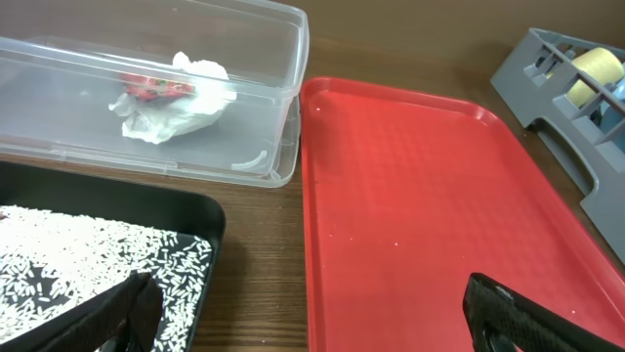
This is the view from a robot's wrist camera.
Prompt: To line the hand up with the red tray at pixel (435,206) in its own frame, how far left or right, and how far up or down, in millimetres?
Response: Right: 127 millimeters / down: 98 millimeters

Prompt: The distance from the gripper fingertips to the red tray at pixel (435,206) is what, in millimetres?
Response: Roughly 261 millimeters

